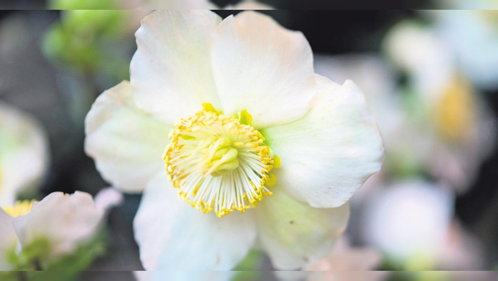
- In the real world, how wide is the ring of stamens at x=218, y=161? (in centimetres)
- About 2.5 cm, judging by the image.
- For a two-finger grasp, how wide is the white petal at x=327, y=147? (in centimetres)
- Just about 2.8 cm.
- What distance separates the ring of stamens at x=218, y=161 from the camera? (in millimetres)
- It's 139 mm away.
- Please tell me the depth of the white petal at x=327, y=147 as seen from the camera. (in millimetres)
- It's about 132 mm away.
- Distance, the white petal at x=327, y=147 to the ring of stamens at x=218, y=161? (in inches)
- Somewhere around 1.0 in.
